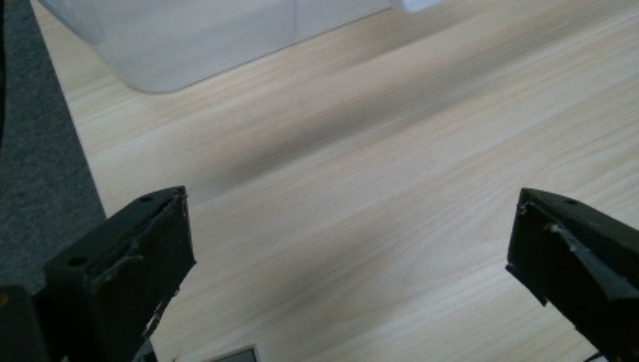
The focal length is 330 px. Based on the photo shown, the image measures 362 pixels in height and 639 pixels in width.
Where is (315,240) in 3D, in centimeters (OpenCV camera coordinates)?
(-0.2, 2.8, 15.7)

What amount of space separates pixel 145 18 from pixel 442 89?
0.146m

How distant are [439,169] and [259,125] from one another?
0.095m

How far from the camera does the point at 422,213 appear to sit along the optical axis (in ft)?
0.536

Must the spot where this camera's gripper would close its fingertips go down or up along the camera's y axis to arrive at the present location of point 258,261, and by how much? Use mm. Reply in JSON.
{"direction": "down", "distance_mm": 30}

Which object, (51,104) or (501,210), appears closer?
(501,210)

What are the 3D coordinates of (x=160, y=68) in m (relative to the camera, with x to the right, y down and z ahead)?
(-0.077, -0.054, 0.157)

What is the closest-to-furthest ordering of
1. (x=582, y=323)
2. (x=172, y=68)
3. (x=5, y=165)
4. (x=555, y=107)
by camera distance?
1. (x=582, y=323)
2. (x=172, y=68)
3. (x=555, y=107)
4. (x=5, y=165)

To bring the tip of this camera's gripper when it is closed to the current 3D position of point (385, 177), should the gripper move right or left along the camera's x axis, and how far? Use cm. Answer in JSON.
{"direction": "right", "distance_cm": 2.4}

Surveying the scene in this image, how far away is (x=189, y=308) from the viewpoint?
0.481 ft

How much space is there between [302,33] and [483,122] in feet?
0.359

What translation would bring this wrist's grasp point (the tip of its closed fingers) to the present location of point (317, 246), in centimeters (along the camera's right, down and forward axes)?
(-1.1, 2.4, 4.3)

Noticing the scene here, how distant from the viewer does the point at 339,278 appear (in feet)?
0.504

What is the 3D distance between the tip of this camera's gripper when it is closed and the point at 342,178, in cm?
5.2

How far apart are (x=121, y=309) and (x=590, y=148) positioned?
0.731ft

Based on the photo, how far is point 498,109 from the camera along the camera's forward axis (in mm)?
180

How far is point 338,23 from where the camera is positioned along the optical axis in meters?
0.184

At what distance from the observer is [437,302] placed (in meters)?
0.154

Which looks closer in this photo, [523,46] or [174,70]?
[174,70]

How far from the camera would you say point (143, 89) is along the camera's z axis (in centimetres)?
16.7

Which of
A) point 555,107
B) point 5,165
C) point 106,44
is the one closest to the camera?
point 106,44

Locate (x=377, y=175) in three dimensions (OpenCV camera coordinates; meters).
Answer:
(0.029, -0.003, 0.166)

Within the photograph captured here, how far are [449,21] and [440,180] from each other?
0.097 meters

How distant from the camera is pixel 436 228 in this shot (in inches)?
6.38

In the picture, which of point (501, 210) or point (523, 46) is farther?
point (523, 46)

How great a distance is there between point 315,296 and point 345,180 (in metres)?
0.057

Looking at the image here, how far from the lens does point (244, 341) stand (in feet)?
0.475
